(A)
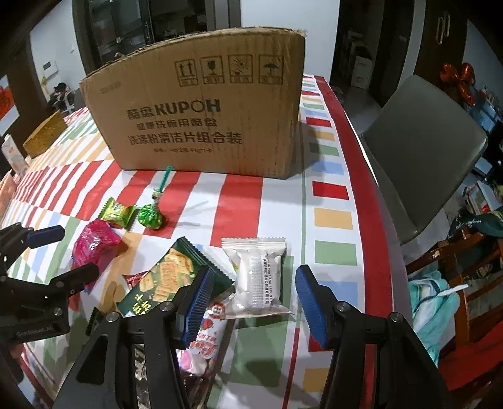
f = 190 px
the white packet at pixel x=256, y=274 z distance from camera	12.7 cm.
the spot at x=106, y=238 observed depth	15.3 cm.
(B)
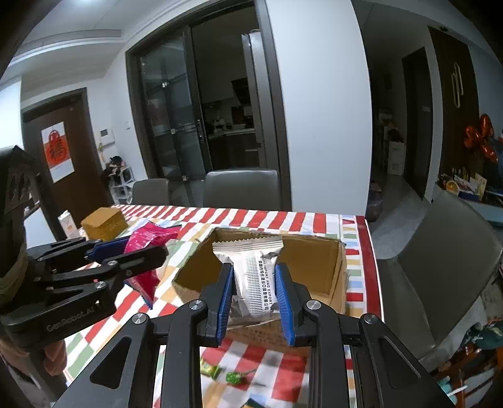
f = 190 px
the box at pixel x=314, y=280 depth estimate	34.3 cm.
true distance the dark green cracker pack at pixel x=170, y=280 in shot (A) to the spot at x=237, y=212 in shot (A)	9.1 cm.
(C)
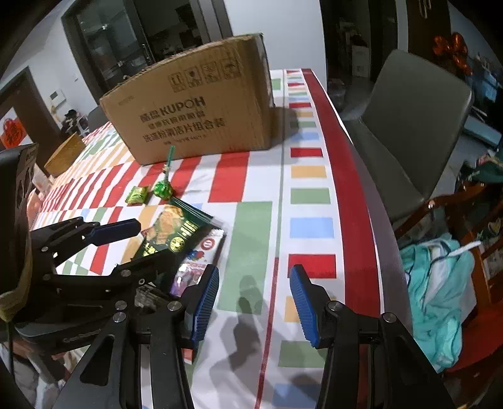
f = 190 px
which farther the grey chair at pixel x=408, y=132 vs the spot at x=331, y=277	The grey chair at pixel x=408, y=132.
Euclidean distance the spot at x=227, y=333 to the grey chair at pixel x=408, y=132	65.8 cm.
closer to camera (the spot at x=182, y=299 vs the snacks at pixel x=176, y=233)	The spot at x=182, y=299.
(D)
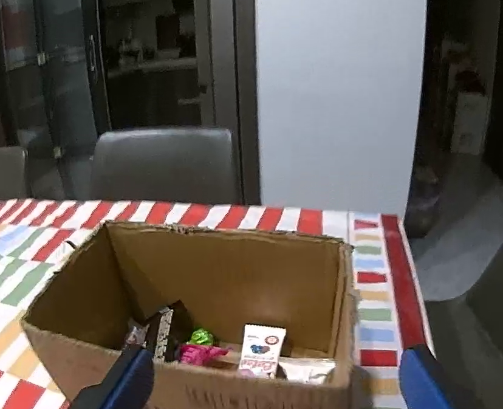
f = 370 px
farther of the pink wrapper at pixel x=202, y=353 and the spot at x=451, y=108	The spot at x=451, y=108.
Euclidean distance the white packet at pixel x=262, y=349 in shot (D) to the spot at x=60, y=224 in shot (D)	54.2 cm.
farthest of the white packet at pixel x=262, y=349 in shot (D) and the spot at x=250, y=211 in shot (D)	The spot at x=250, y=211 in shot (D).
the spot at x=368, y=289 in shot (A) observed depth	14.1 cm.
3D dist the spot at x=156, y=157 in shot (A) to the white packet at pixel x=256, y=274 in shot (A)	17.7 cm.
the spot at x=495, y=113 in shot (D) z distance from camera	275.6 cm.
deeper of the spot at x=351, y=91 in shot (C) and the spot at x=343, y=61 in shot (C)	The spot at x=343, y=61 in shot (C).
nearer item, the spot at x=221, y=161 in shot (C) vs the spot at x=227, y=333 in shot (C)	The spot at x=227, y=333 in shot (C).
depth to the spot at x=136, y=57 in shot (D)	367.5 cm.
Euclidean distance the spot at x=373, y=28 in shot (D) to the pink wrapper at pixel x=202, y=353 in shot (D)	121.4 cm.
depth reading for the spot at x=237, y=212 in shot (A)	18.7 cm.
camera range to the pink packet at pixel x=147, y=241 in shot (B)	14.2 cm.
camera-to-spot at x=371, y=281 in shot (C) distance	13.5 cm.
